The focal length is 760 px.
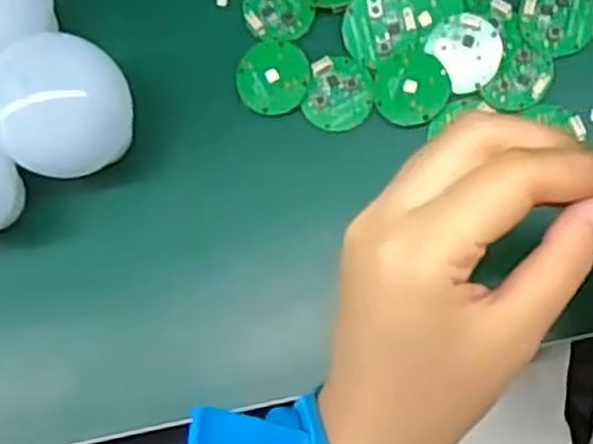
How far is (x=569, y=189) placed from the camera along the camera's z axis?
0.21 metres

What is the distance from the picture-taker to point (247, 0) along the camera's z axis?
38.4 cm

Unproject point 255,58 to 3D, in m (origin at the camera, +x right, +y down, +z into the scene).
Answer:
(-0.018, -0.077, 0.378)

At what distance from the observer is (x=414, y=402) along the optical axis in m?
0.22

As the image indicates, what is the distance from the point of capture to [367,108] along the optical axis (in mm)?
366

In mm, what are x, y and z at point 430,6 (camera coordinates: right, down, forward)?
(63, -98, 361)

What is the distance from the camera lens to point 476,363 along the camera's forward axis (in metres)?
0.21

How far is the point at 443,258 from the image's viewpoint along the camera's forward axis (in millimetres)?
202

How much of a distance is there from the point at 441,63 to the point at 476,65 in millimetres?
16

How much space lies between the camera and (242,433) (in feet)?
0.80

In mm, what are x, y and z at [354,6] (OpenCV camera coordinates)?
(28, -99, 368)

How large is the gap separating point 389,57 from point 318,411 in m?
0.18

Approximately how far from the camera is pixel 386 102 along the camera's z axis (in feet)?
1.20

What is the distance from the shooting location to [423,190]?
0.699ft

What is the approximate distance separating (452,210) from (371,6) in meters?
0.19

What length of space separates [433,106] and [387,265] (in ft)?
0.56
